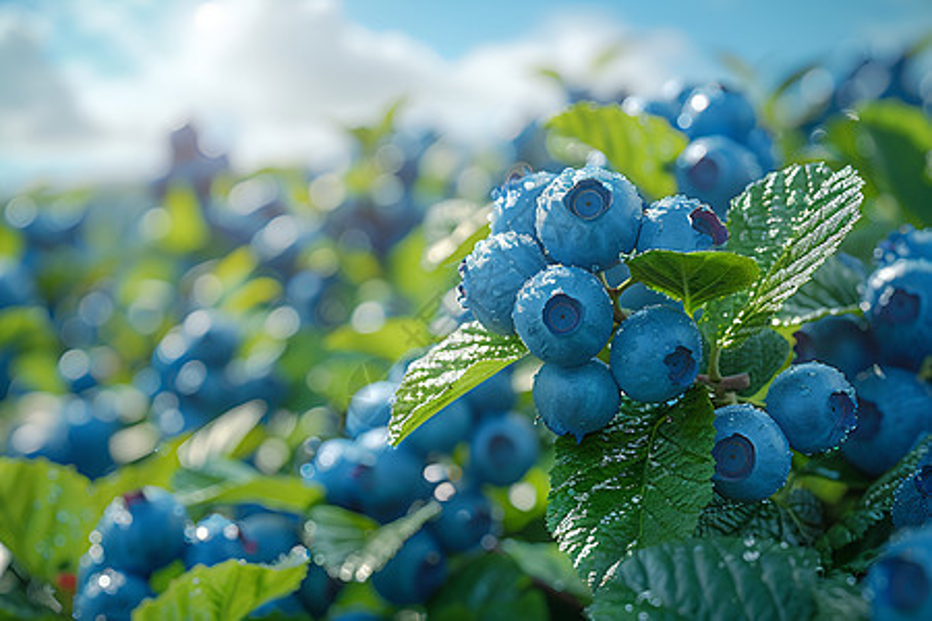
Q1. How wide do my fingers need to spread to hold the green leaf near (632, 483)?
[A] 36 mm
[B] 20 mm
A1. [B]

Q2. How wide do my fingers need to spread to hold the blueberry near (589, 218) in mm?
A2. 16 mm.

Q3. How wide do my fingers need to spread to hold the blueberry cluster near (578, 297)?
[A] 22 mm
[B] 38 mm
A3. [B]

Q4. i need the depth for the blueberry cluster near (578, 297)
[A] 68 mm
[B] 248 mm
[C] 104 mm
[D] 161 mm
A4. [D]

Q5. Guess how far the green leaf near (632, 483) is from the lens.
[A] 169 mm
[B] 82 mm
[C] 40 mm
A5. [A]

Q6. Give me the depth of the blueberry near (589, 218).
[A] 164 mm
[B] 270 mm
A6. [A]

